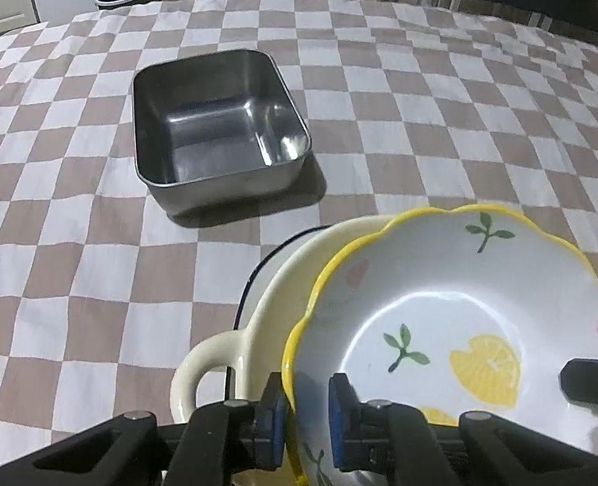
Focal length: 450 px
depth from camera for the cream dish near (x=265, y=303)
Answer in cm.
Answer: About 16.9 centimeters.
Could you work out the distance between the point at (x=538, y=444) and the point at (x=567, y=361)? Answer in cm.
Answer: About 10.7 centimeters.
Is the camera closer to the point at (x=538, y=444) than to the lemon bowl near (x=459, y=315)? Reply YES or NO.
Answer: YES.
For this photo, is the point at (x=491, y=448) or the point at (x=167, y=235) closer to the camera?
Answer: The point at (x=491, y=448).
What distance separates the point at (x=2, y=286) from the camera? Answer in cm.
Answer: About 25.0 centimeters.
